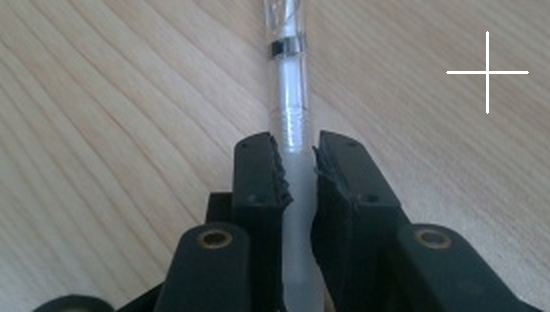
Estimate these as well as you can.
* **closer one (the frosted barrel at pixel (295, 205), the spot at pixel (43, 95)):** the frosted barrel at pixel (295, 205)
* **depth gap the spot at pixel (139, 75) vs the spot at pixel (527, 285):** 3 cm
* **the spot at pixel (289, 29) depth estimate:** 12 cm
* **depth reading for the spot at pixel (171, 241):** 12 cm
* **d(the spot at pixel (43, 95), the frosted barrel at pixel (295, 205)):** 9 cm
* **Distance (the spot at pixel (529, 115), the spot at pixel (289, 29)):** 7 cm
